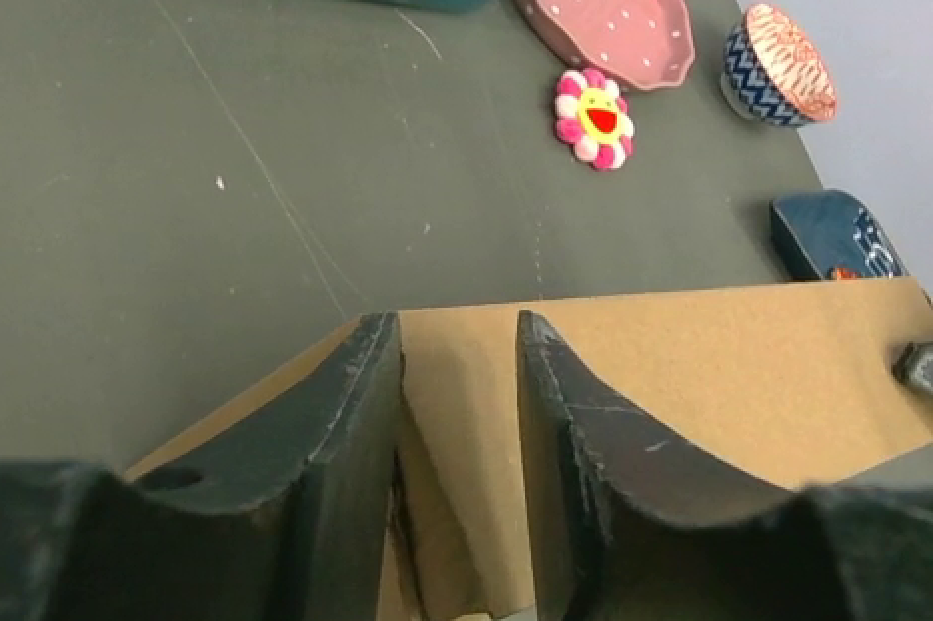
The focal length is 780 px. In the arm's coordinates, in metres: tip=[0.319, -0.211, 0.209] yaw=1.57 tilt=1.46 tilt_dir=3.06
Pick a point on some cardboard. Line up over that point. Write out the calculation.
Cardboard: pixel (772, 372)
Spot straight below the gripper: (430, 346)
Offset right in the image ≈ 0.117 m
Offset up in the image ≈ 0.022 m, ignoring height (the point only appears below the landing spot because of the viewpoint)
Image right, in the arm's axes = (cos(yaw), sin(yaw)) = (cos(1.57), sin(1.57)) = (0.001, 1.000)
Image up, in the arm's axes = (-sin(yaw), cos(yaw)) = (-1.000, 0.001)
Move = offset right · image right + offset up · image up = 0.117 · (0.001, 1.000) + 0.022 · (-1.000, 0.001) = (-0.022, 0.117) m
Target = tip + move = (0.319, -0.211) + (-0.022, 0.117) = (0.297, -0.094) m
Length of the move = √((-0.022)² + 0.117²) = 0.119 m
Already lined up (within 0.02 m)? 0.119 ≥ 0.02, so no
